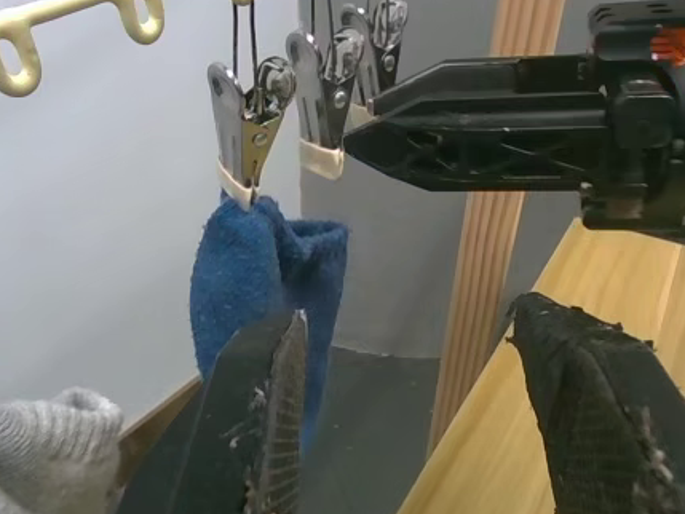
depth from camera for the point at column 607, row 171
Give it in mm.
The image puts the point at column 607, row 171 at a depth of 153 millimeters.
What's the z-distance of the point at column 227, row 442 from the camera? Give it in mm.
In camera coordinates, the point at column 227, row 442 has a depth of 64 millimeters.
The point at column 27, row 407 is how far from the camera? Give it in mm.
The distance between the lens and the point at column 27, row 407 is 151 millimeters.
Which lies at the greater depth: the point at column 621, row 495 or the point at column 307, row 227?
Looking at the point at column 621, row 495 and the point at column 307, row 227, the one further back is the point at column 307, row 227.
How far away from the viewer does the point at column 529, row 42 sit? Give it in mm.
In camera coordinates, the point at column 529, row 42 has a depth of 431 millimeters.
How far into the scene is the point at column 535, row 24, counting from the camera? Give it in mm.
The estimated depth of the point at column 535, row 24 from the camera is 423 millimeters.
